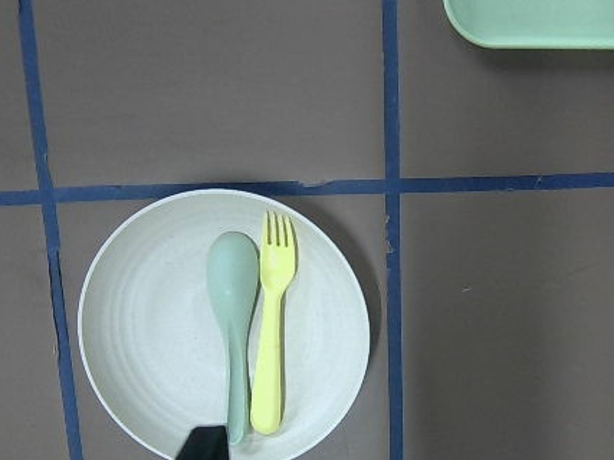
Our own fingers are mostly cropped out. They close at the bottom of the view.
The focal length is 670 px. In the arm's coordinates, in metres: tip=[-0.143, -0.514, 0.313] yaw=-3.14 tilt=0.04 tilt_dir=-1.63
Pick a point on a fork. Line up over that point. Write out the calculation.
Fork: pixel (278, 237)
Spot straight below the gripper: (407, 260)
Error right in the picture ≈ -0.088 m
Error up in the picture ≈ 0.018 m
Picture right, in the arm's axes = (cos(yaw), sin(yaw)) = (cos(-3.14), sin(-3.14)) = (-1.000, -0.002)
Picture up, in the arm's axes = (-sin(yaw), cos(yaw)) = (0.002, -1.000)
Move = error right · picture right + error up · picture up = -0.088 · (-1.000, -0.002) + 0.018 · (0.002, -1.000) = (0.088, -0.018) m
Target = tip + move = (-0.143, -0.514) + (0.088, -0.018) = (-0.055, -0.532) m
Distance to move = √(0.088² + (-0.018)²) = 0.090 m
Lined up to begin with (within 0.02 m)? 0.090 ≥ 0.02, so no
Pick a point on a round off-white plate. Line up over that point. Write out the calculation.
Round off-white plate: pixel (150, 342)
Spot straight below the gripper: (407, 260)
Error right in the picture ≈ -0.184 m
Error up in the picture ≈ -0.057 m
Picture right, in the arm's axes = (cos(yaw), sin(yaw)) = (cos(-3.14), sin(-3.14)) = (-1.000, -0.002)
Picture up, in the arm's axes = (-sin(yaw), cos(yaw)) = (0.002, -1.000)
Move = error right · picture right + error up · picture up = -0.184 · (-1.000, -0.002) + (-0.057) · (0.002, -1.000) = (0.184, 0.057) m
Target = tip + move = (-0.143, -0.514) + (0.184, 0.057) = (0.041, -0.457) m
Distance to move = √(0.184² + 0.057²) = 0.193 m
Lined up to begin with (within 0.02 m)? 0.193 ≥ 0.02, so no
